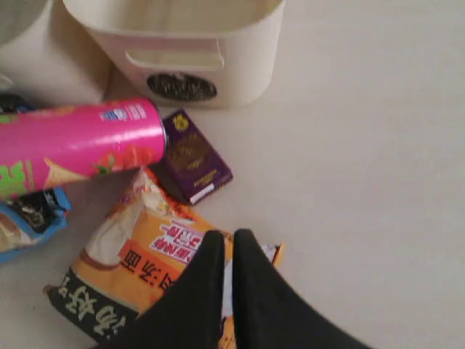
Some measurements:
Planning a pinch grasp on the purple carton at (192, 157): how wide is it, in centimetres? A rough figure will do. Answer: About 5 cm
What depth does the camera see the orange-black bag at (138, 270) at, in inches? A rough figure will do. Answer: About 12 in
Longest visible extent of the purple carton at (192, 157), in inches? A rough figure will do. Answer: About 3 in
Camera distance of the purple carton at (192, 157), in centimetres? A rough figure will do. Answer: About 34 cm
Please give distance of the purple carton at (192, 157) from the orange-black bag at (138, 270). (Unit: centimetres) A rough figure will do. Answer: About 11 cm
